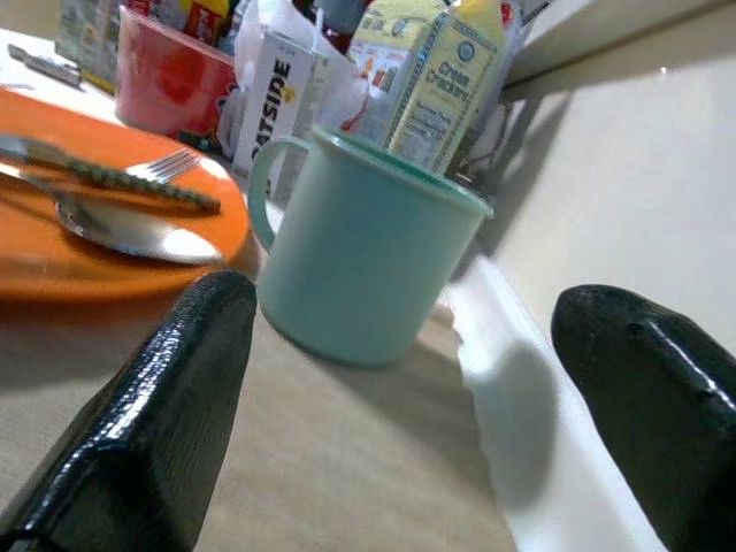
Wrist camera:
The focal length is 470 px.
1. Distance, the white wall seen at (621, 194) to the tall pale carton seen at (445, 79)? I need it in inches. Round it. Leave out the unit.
8
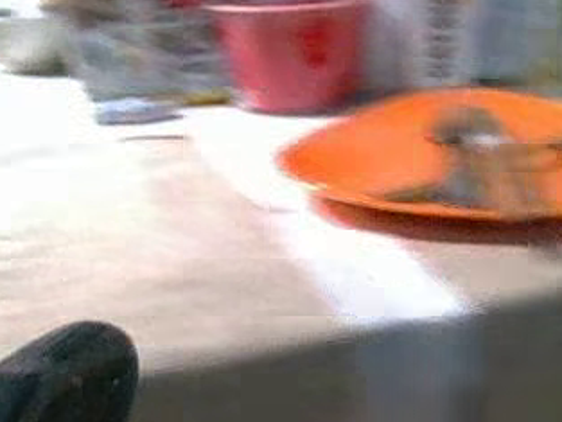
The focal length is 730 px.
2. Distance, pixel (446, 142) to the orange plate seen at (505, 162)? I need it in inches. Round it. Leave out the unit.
3
